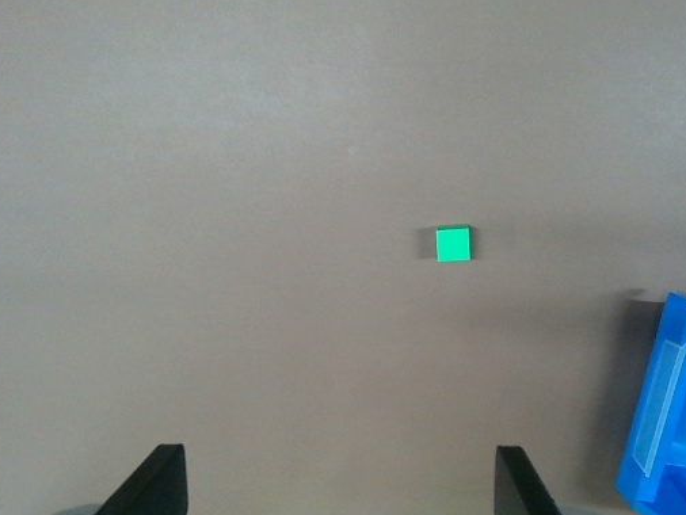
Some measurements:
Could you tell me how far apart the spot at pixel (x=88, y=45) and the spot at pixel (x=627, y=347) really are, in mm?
711 millimeters.

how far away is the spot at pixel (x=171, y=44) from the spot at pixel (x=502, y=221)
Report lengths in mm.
421 millimeters.

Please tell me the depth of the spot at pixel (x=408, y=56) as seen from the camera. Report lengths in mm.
569 millimeters.

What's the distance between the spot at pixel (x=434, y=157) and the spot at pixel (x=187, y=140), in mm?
285 millimeters.

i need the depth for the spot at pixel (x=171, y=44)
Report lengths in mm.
608 millimeters.

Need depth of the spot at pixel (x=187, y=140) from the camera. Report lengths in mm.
626 millimeters.

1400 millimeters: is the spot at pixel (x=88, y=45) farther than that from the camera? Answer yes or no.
No.

